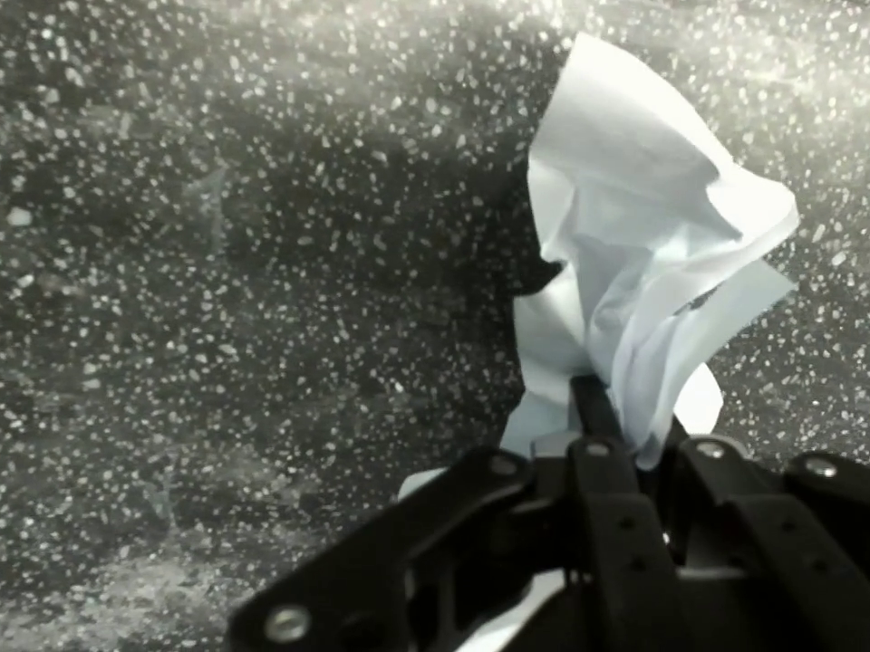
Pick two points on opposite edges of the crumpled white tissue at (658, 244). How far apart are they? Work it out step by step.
Physical size ≈ 8.0 cm
Edge pixels: (639, 451), (673, 87)
Apparent size = √((673 - 639)² + (451 - 87)²) = 366 px
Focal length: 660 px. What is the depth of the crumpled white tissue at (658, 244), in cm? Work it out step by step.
Distance = focal length · physical size / apparent size = 660 · 8.0 / 366 = 14.4 cm
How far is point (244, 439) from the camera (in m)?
0.187
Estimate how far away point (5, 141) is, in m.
0.158
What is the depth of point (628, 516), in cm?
9.9
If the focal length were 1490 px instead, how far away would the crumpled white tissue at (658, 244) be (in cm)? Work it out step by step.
Distance = focal length · physical size / apparent size = 1490 · 8.0 / 366 = 32.6 cm
